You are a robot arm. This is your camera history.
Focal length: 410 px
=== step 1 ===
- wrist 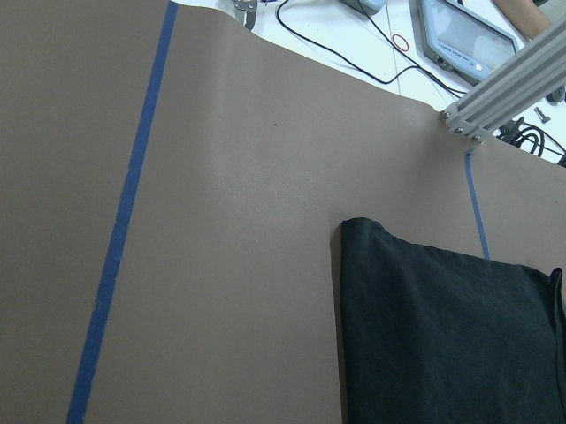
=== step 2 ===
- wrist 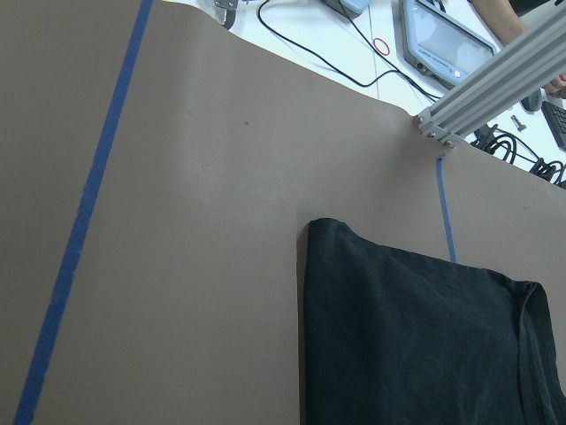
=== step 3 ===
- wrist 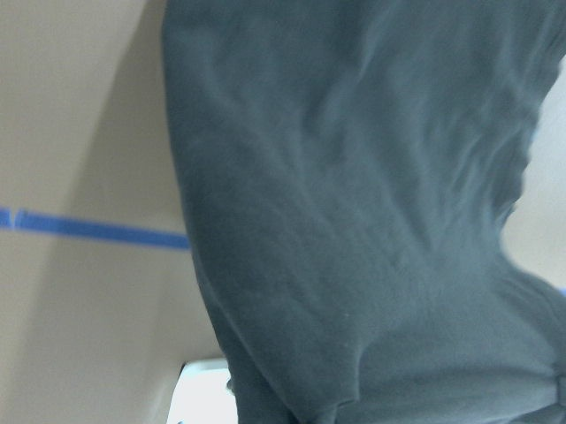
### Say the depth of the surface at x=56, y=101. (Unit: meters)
0.203 metres.

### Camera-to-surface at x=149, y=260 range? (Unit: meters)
0.246 metres.

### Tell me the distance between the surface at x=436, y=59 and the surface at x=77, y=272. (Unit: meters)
0.275 metres.

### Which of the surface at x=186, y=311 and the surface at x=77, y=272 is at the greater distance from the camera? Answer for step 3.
The surface at x=186, y=311.

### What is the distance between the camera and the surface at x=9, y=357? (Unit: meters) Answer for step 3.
0.226 metres.

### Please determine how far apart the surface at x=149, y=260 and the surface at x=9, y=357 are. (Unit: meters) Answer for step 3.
0.090 metres.

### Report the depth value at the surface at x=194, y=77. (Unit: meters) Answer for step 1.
0.392 metres.

